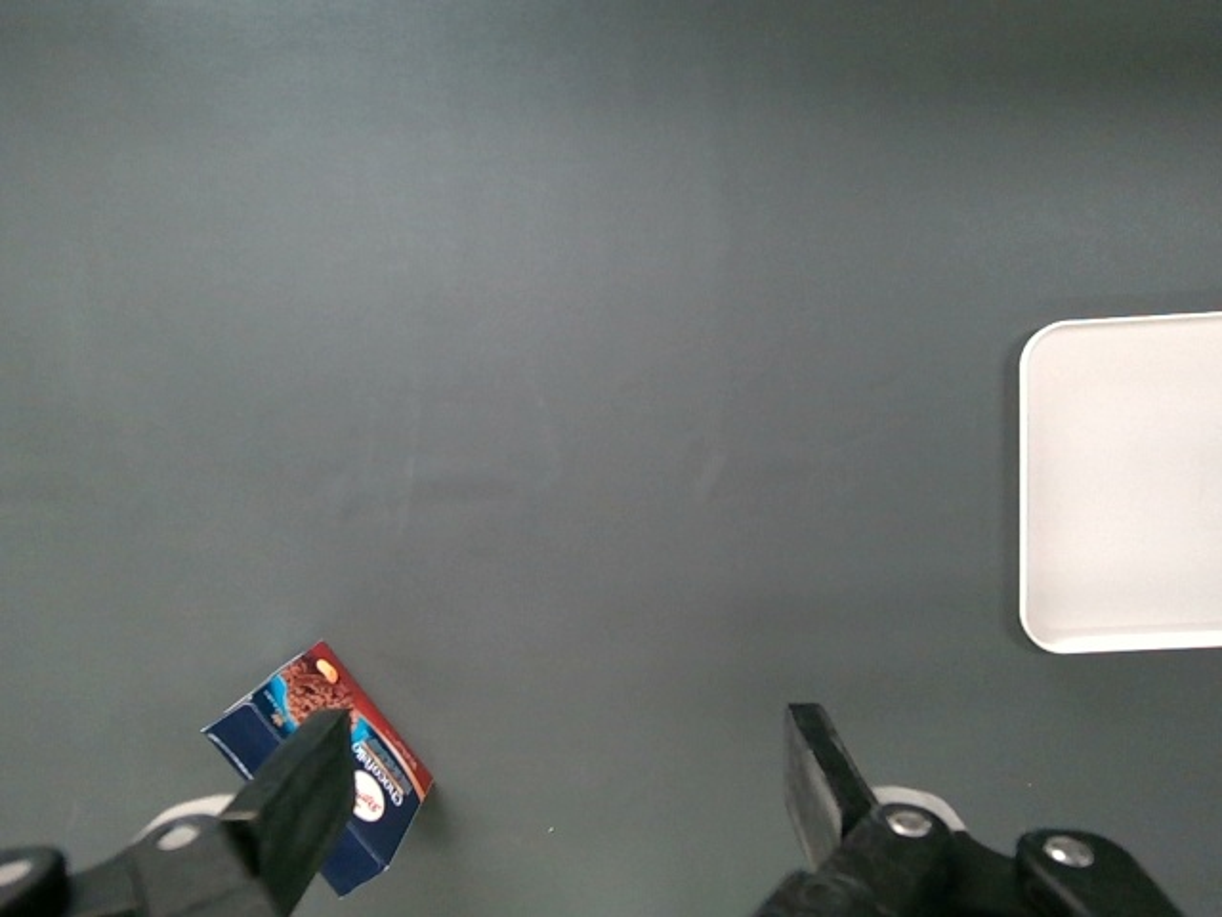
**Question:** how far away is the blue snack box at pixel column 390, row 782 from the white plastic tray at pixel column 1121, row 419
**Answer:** 64.8 centimetres.

